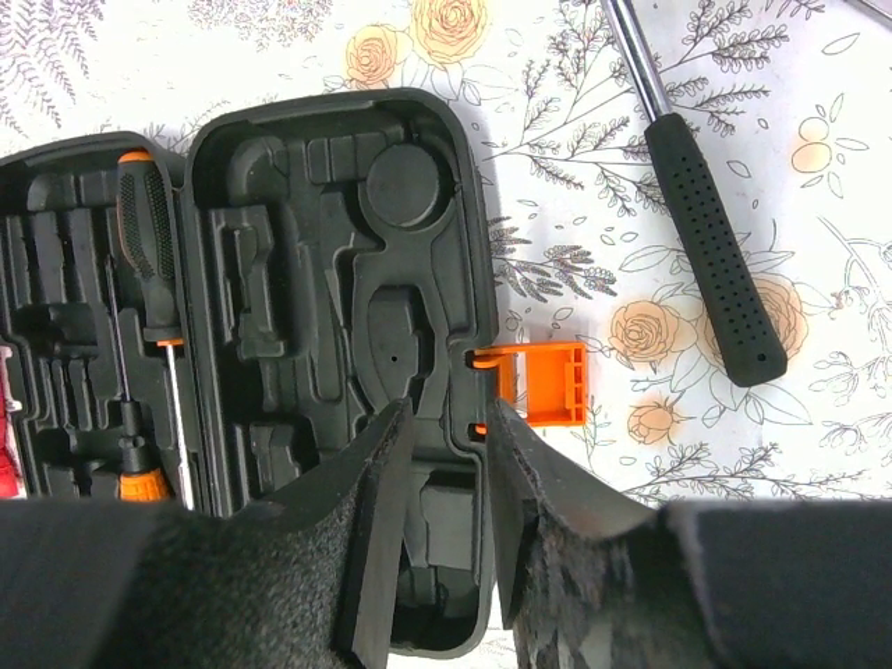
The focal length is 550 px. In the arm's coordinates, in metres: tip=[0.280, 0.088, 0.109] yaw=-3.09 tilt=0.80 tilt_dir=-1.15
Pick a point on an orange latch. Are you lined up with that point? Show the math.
Orange latch: pixel (555, 363)
Spot straight below the gripper: (523, 356)
Offset right in the image: about 0.012 m
Offset up in the image: about -0.004 m
Image right, in the arm's axes = (cos(yaw), sin(yaw)) = (cos(-3.09), sin(-3.09)) = (-0.999, -0.052)
Image up, in the arm's axes = (-sin(yaw), cos(yaw)) = (0.052, -0.999)
Move = offset right * image right + offset up * image up = 0.012 * (-0.999, -0.052) + (-0.004) * (0.052, -0.999) = (-0.012, 0.003) m
Target = tip + move = (0.280, 0.088) + (-0.012, 0.003) = (0.268, 0.091) m
Distance to move = sqrt((-0.012)^2 + 0.003^2) = 0.012 m
Lined up (within 0.02 m)? 0.012 < 0.02, so yes
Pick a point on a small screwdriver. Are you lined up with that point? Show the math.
Small screwdriver: pixel (144, 219)
Spot straight below the gripper: (523, 356)
Offset right in the image: about -0.185 m
Offset up in the image: about 0.063 m
Image right, in the arm's axes = (cos(yaw), sin(yaw)) = (cos(-3.09), sin(-3.09)) = (-0.999, -0.052)
Image up, in the arm's axes = (-sin(yaw), cos(yaw)) = (0.052, -0.999)
Move = offset right * image right + offset up * image up = -0.185 * (-0.999, -0.052) + 0.063 * (0.052, -0.999) = (0.188, -0.053) m
Target = tip + move = (0.280, 0.088) + (0.188, -0.053) = (0.468, 0.035) m
Distance to move = sqrt(0.188^2 + (-0.053)^2) = 0.195 m
Lined up (within 0.02 m)? 0.195 >= 0.02, so no
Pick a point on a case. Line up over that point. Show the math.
Case: pixel (336, 291)
Spot straight below the gripper: (523, 356)
Offset right in the image: about -0.088 m
Offset up in the image: about 0.027 m
Image right, in the arm's axes = (cos(yaw), sin(yaw)) = (cos(-3.09), sin(-3.09)) = (-0.999, -0.052)
Image up, in the arm's axes = (-sin(yaw), cos(yaw)) = (0.052, -0.999)
Move = offset right * image right + offset up * image up = -0.088 * (-0.999, -0.052) + 0.027 * (0.052, -0.999) = (0.089, -0.022) m
Target = tip + move = (0.280, 0.088) + (0.089, -0.022) = (0.369, 0.066) m
Distance to move = sqrt(0.089^2 + (-0.022)^2) = 0.092 m
Lined up to begin with (within 0.02 m)? 0.092 >= 0.02, so no
